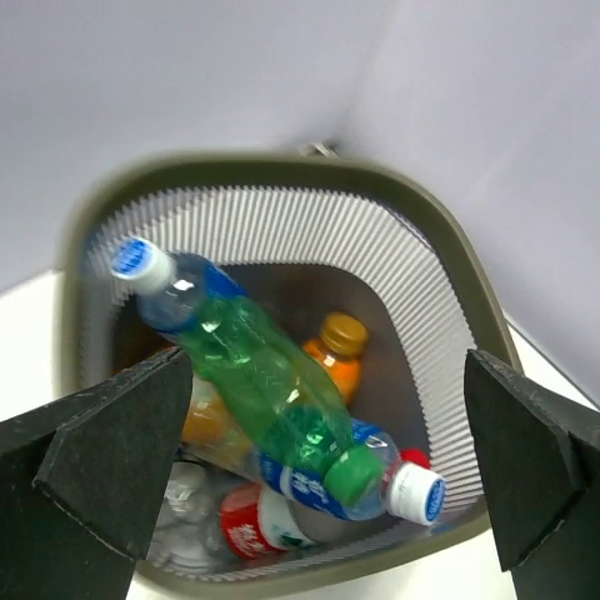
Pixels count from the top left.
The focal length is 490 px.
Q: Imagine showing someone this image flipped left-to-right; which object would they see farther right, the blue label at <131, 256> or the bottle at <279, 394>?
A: The blue label
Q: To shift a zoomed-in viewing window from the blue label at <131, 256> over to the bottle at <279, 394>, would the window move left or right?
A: Right
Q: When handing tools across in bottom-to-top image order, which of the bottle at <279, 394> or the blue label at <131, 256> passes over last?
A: The blue label
